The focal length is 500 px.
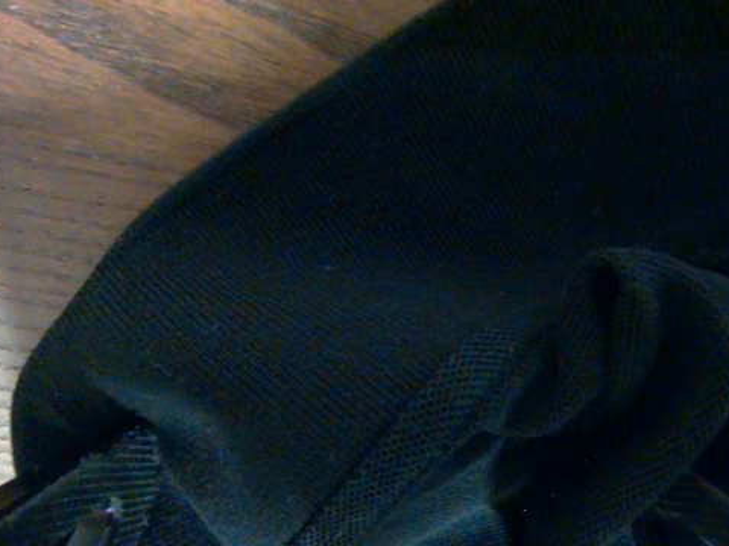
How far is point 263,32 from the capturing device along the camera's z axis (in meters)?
0.078

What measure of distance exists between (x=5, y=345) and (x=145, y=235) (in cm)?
3.4

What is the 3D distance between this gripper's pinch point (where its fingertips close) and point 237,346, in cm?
3.5

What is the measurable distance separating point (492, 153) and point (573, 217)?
2.1 centimetres

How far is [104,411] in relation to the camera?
0.084 metres

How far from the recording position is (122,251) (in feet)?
0.273

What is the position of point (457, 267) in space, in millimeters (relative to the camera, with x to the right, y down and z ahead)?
(18, -1, 92)

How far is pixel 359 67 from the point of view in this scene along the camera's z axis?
81 millimetres

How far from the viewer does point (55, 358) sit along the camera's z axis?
8.3cm

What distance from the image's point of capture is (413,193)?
0.089 meters

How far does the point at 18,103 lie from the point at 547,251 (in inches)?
3.67

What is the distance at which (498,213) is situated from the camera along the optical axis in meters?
0.092

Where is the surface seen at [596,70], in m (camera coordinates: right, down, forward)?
(0.041, -0.036, 0.086)

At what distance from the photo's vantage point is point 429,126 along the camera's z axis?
0.086m

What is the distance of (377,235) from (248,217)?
0.023 metres

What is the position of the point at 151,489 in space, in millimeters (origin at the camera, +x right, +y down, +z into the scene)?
(-40, 40, 92)

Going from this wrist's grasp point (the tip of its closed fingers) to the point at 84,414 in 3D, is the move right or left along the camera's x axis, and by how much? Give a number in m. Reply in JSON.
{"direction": "left", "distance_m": 0.050}

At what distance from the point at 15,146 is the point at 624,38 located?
4.06 inches

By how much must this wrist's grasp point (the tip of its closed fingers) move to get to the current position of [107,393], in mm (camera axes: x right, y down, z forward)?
(-45, -14, -12)

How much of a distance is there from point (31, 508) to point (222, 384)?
0.097ft

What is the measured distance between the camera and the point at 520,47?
0.083 metres
